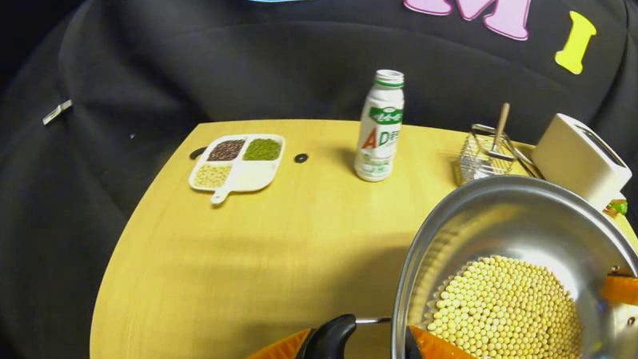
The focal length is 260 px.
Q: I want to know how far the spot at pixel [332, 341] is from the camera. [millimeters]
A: It's roughly 106 millimeters from the lens.
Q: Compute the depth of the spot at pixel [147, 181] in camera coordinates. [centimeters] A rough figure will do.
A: 73 centimeters or so.
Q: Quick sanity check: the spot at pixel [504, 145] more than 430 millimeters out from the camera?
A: Yes
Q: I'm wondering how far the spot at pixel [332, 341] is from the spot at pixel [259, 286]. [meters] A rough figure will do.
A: The distance is about 0.20 meters.
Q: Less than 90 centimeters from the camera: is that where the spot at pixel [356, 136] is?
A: Yes
